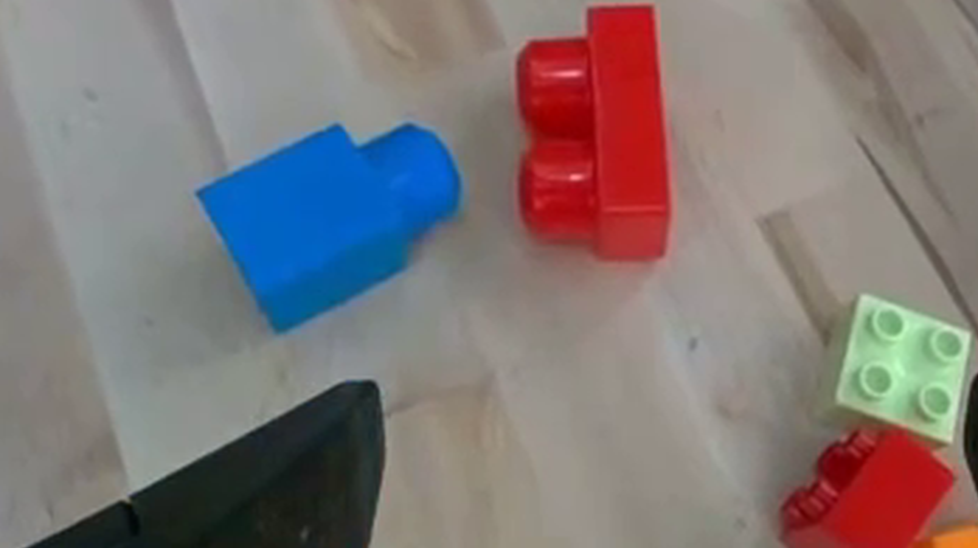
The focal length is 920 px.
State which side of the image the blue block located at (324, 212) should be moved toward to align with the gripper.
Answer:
right
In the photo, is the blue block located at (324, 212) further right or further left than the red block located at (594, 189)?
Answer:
left
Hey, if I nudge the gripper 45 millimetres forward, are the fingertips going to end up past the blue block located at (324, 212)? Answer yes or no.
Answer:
no
